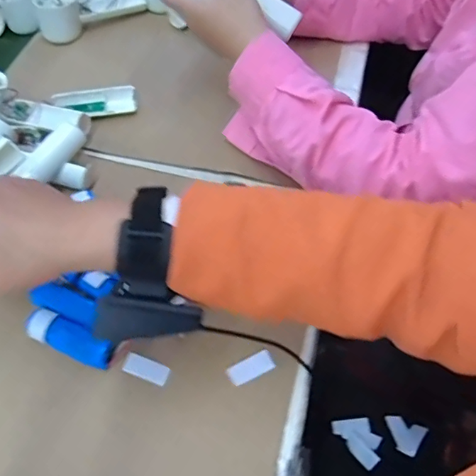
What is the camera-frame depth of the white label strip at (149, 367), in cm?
38.3
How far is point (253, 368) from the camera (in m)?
0.379
